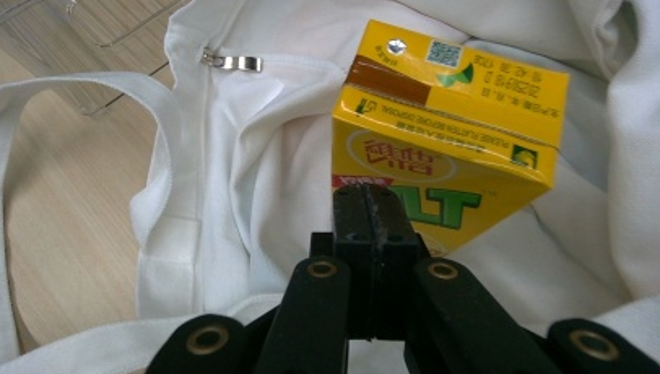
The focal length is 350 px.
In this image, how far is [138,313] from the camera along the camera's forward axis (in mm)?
157

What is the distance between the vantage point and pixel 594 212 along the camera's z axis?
6.82 inches

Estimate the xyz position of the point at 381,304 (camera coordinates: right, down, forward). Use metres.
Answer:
(0.011, 0.025, 0.076)

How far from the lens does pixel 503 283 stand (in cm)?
18.0

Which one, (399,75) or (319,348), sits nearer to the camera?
(319,348)

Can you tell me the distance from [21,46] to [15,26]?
2.2 centimetres

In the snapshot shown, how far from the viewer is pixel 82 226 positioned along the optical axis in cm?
20.1

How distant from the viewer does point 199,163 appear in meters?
0.205

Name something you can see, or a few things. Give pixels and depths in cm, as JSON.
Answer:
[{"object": "yellow drink carton", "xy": [454, 145], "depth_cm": 9.9}, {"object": "crumpled white cloth bag", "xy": [251, 178], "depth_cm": 17.8}]

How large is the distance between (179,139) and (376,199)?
126 mm

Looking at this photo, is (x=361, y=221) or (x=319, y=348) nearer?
(x=319, y=348)

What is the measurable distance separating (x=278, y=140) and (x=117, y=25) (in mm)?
168

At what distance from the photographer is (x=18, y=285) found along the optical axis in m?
0.190

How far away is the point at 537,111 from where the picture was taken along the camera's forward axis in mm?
101

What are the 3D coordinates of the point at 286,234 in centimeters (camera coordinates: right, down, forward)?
(-2.3, 2.6, 19.0)

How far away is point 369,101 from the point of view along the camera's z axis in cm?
10.5

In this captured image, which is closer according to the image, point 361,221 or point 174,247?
point 361,221

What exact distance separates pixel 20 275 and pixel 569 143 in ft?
1.025
